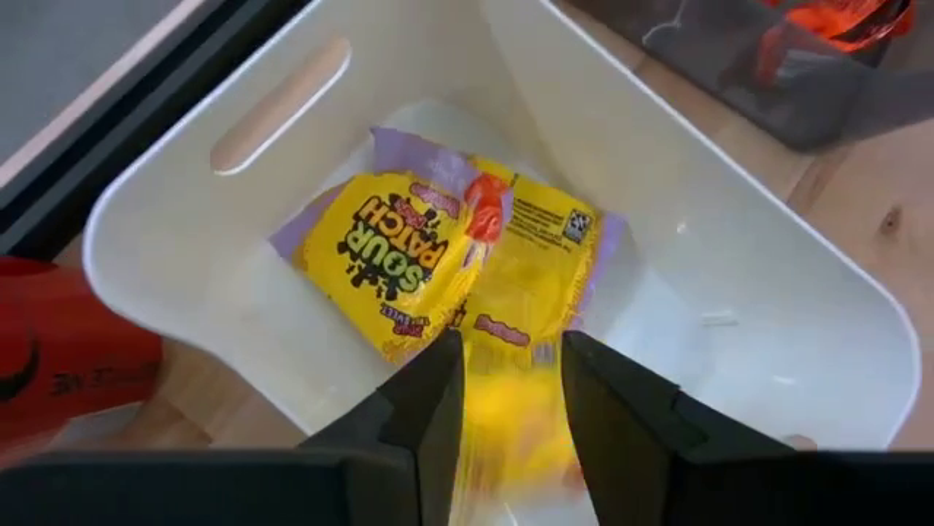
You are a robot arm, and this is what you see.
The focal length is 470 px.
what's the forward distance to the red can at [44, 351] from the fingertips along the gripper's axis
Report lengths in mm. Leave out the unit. 10
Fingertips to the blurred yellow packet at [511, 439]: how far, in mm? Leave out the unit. 75
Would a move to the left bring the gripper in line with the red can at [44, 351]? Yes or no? Yes.
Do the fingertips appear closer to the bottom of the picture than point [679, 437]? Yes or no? No.
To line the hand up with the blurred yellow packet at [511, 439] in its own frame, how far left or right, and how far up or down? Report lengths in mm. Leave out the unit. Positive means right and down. 4, 61
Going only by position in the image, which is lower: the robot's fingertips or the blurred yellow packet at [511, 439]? The blurred yellow packet at [511, 439].
